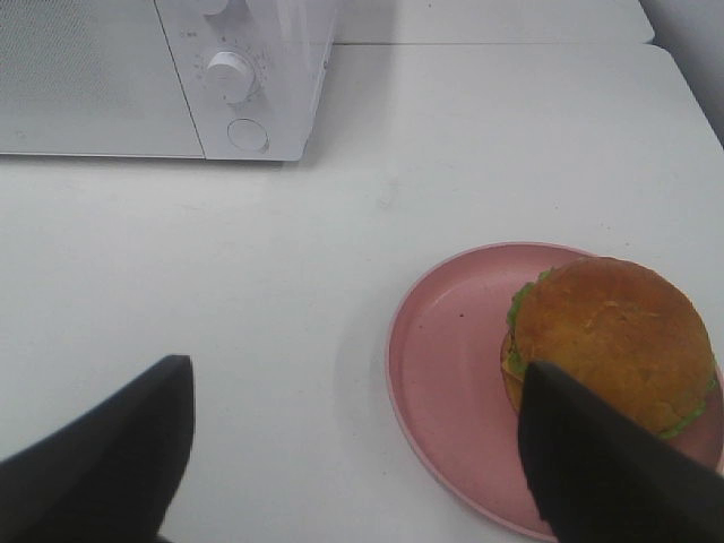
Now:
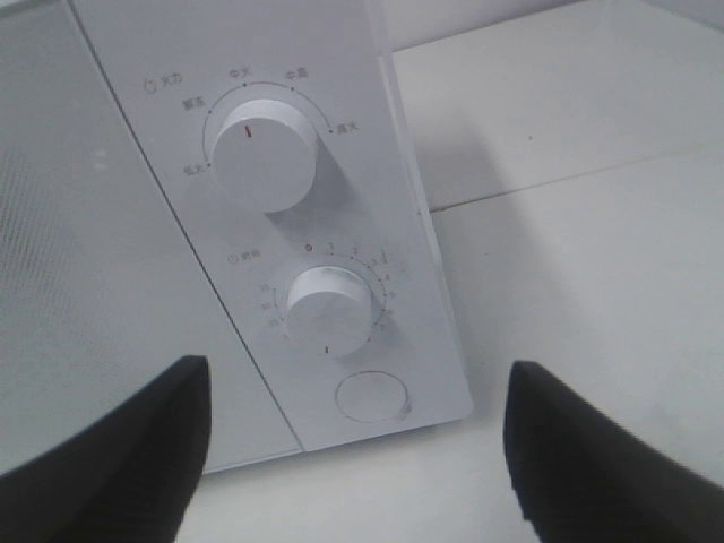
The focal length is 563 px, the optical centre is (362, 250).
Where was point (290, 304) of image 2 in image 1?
[208, 67]
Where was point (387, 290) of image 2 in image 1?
[263, 75]
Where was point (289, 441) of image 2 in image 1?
[197, 150]
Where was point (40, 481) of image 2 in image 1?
on the gripper
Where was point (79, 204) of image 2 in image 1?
out of view
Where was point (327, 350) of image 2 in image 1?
[224, 98]
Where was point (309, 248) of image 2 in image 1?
[224, 39]
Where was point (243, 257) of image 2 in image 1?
[188, 34]
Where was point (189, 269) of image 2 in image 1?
[157, 33]
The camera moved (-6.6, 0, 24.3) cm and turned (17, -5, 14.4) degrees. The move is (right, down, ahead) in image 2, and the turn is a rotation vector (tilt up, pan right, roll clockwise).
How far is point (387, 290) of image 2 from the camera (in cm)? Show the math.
Match in image 1: (263, 75)
Lens distortion: small
Corrected for the turn = (263, 75) rotated by (-17, 5, -14.4) degrees = (298, 269)
Shift in x = 298 − 387 = -89 px
Pixels from centre = 298 − 362 = -64 px
Depth = (focal length × move right − pixels from centre × move ahead) ÷ shift = (563 × (-6.6) − (-64) × 24.3) ÷ (-89) = (-3715.8 − (-1555.2)) ÷ (-89) = -2160.6 ÷ (-89) = 24.3 cm
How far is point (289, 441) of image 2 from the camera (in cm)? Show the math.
Match in image 1: (197, 150)
Lens distortion: small
Corrected for the turn = (197, 150) rotated by (-17, 5, -14.4) degrees = (250, 354)
Shift in y = 354 − 441 = -87 px
Pixels from centre = 354 − 250 = 104 px
Depth = (focal length × move down − pixels from centre × move ahead) ÷ shift = (563 × 0 − 104 × 24.3) ÷ (-87) = (0 − 2527.2) ÷ (-87) = -2527.2 ÷ (-87) = 29.0 cm
